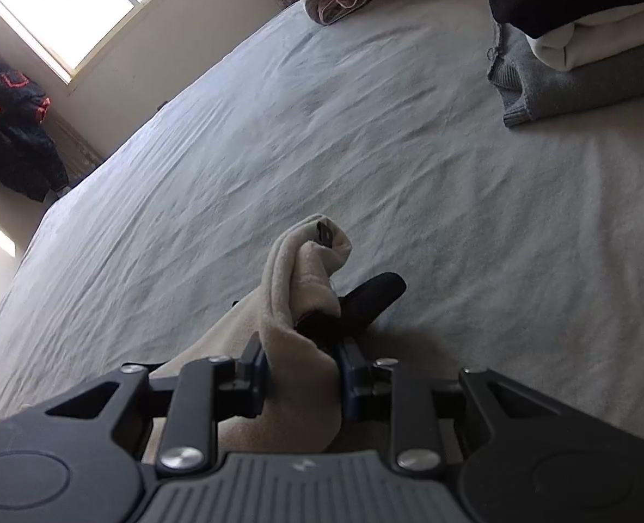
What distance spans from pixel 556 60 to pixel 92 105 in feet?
8.719

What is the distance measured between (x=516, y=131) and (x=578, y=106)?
0.052 m

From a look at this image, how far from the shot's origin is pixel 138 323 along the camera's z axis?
41.4cm

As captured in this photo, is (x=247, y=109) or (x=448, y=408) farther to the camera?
(x=247, y=109)

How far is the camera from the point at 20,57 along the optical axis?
5.891ft

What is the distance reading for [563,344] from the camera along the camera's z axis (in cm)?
16.1

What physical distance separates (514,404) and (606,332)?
113 mm

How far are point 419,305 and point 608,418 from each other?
12.4cm

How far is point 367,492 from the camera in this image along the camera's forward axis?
0.177 feet

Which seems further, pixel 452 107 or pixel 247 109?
pixel 247 109

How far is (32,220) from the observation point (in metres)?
2.047

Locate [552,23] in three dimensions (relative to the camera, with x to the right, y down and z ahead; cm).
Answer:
(14.6, -14.5, 19.0)

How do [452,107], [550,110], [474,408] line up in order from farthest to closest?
[452,107] > [550,110] > [474,408]

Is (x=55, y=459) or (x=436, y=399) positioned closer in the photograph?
(x=55, y=459)

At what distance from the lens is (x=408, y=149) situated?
1.045 feet

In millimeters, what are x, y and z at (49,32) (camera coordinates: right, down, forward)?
(-1702, -1432, 1815)

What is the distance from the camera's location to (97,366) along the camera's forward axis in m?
0.415

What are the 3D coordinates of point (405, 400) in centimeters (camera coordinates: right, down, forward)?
(1.8, 2.9, 8.1)

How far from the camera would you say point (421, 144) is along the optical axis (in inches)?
12.37

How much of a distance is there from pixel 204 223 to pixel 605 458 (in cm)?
46.6

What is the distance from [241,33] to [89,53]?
99.0 centimetres

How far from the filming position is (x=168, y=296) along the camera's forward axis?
0.410 m

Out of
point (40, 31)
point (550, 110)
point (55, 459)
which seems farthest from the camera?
point (40, 31)
